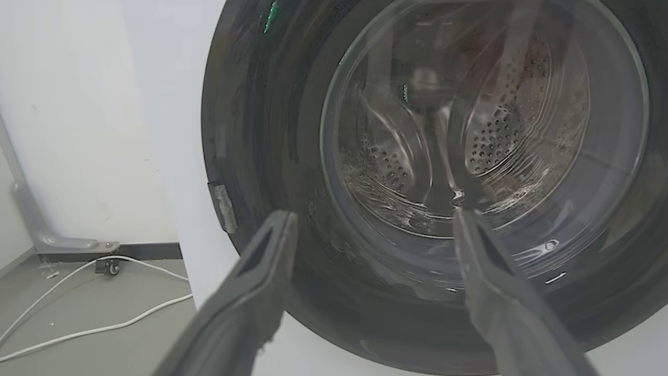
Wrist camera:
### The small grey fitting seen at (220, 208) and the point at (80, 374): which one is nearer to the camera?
small grey fitting seen at (220, 208)

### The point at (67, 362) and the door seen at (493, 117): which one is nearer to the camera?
door seen at (493, 117)

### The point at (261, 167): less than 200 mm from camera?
No

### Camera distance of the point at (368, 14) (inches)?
12.7

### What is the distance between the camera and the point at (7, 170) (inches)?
41.2

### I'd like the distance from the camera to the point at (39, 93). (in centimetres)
99.2

